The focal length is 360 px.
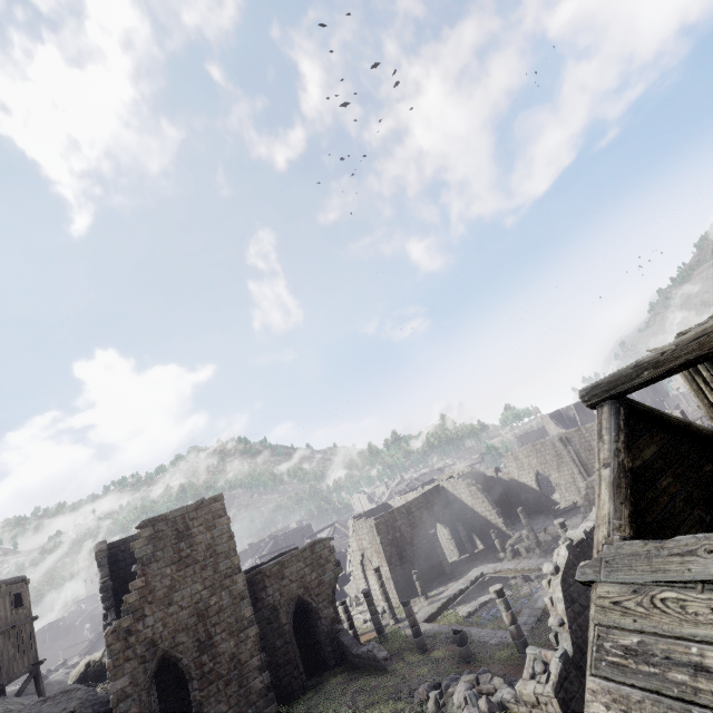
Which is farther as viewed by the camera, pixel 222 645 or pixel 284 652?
pixel 284 652

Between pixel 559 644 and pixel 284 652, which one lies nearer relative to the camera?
pixel 559 644

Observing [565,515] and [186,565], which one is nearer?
[186,565]

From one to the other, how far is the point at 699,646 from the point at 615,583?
88 cm

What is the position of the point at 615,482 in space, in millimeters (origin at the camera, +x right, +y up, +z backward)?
(3604, -1760, -4961)

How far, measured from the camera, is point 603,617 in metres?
3.75

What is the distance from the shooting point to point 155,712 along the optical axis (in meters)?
15.3

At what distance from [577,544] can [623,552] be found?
45.7ft

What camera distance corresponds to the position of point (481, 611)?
2342 cm

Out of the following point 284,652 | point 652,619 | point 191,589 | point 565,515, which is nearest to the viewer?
point 652,619

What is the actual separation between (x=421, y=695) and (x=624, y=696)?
14536mm

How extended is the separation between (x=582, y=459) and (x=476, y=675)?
29362 mm

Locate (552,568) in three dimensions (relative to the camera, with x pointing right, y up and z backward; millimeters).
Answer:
(7648, -8302, -13945)

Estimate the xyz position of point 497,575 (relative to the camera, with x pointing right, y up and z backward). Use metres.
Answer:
(10.92, -16.96, -27.62)

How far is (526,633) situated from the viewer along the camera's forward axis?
59.4ft

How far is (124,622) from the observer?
51.6 feet

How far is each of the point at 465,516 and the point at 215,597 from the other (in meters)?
26.6

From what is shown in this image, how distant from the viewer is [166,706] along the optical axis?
19.0 meters

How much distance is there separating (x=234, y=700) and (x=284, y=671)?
9.91 feet

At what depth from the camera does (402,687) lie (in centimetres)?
1544

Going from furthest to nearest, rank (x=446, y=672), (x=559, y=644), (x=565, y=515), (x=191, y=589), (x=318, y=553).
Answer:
1. (x=565, y=515)
2. (x=318, y=553)
3. (x=191, y=589)
4. (x=446, y=672)
5. (x=559, y=644)

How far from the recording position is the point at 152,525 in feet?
58.7

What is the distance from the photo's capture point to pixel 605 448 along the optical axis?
5477mm
